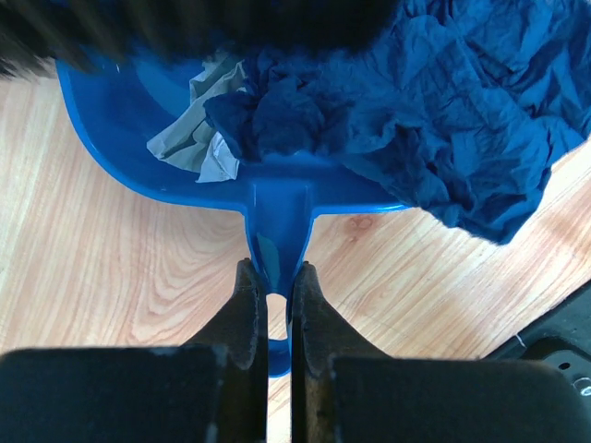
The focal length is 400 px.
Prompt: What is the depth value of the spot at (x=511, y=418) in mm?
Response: 31

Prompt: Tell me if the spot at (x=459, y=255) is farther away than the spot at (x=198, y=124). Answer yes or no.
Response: Yes

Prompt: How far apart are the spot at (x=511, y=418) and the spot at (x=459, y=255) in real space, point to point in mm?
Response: 159

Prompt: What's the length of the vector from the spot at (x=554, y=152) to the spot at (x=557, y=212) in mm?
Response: 83

